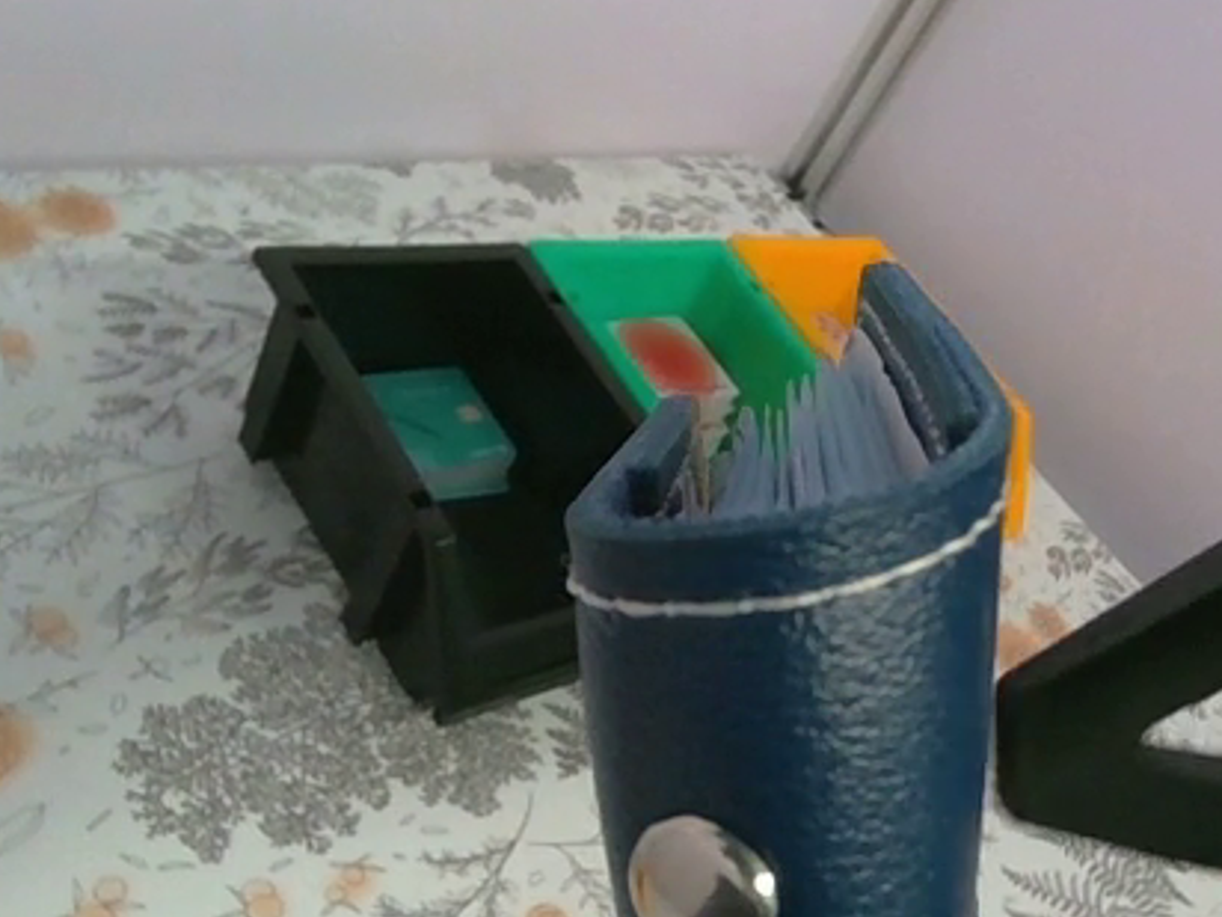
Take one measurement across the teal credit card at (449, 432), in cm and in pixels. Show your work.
Physical size ≈ 6.1 cm
Edge pixels: (414, 372), (485, 493)
Size in the image = √((485 − 414)² + (493 − 372)²) = 140 px
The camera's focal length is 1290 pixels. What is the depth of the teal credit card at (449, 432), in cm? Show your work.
Depth = focal length × physical size ÷ size in the image = 1290 × 6.1 ÷ 140 = 56.2 cm
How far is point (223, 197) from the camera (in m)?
0.592
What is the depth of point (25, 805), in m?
0.379
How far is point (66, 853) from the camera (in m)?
0.376
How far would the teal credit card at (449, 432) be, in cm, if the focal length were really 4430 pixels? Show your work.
Depth = focal length × physical size ÷ size in the image = 4430 × 6.1 ÷ 140 = 193.0 cm
